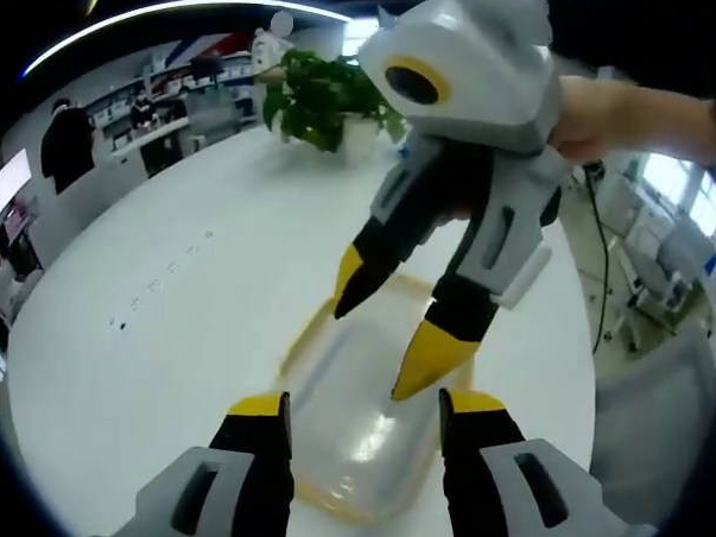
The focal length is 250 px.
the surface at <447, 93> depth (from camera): 6.5 cm
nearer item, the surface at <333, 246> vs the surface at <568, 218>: The surface at <333, 246>
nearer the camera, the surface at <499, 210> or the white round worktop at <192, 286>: The surface at <499, 210>
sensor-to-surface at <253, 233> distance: 36.1 cm
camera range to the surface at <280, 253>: 32.9 cm
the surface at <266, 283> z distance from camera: 29.0 cm
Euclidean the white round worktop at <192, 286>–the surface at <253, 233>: 12.5 cm
